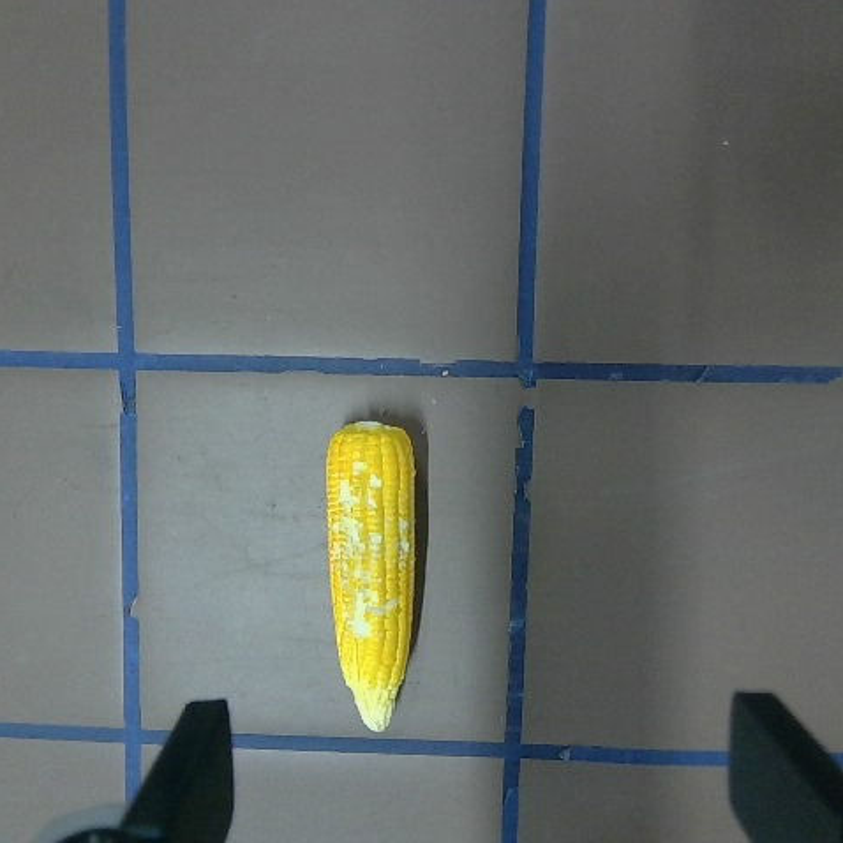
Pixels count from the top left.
Distance, please: fingertips to the corn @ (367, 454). Answer in mm. A rough figure will do. Just the number.
=> 345
